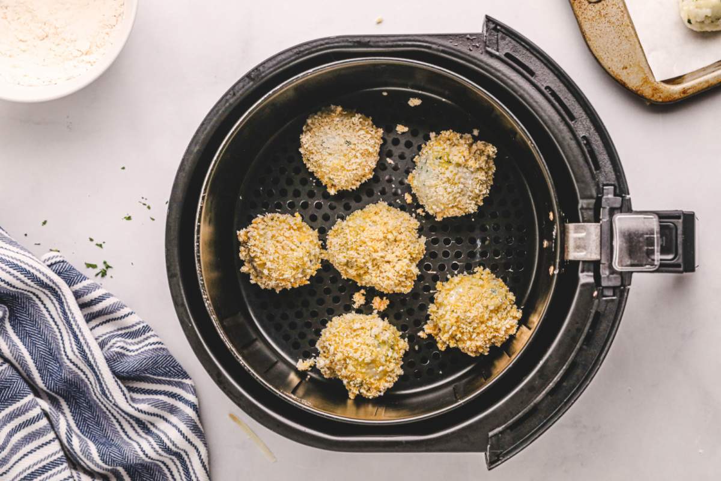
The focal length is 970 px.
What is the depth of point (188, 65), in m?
0.66
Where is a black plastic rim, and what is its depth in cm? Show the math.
Location: (577, 281)
Edge pixels: (220, 386), (609, 140)
Span in pixels = √((609 − 220)² + (386 − 140)²) = 460 px
Physical span ≈ 27.3 cm
Depth = focal length × physical span / span in pixels = 970 × 27.3 / 460 = 57.6 cm
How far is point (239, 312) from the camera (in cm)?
64.5
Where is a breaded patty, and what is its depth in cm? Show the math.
Location: (360, 353)
Edge pixels: (316, 346), (401, 361)
Span in pixels = √((401 − 316)² + (361 − 346)²) = 86 px
Physical span ≈ 5.5 cm
Depth = focal length × physical span / span in pixels = 970 × 5.5 / 86 = 62.0 cm
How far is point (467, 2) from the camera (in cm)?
65.0
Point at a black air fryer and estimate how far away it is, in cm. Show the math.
Location: (508, 234)
Edge pixels: (166, 242), (692, 234)
Span in pixels = √((692 − 166)² + (242 − 234)²) = 526 px
Physical span ≈ 32.3 cm
Depth = focal length × physical span / span in pixels = 970 × 32.3 / 526 = 59.6 cm
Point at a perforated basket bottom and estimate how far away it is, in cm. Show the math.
Location: (388, 183)
Edge pixels: (237, 256), (533, 210)
Span in pixels = √((533 − 237)² + (256 − 210)²) = 300 px
Physical span ≈ 19.9 cm
Depth = focal length × physical span / span in pixels = 970 × 19.9 / 300 = 64.3 cm
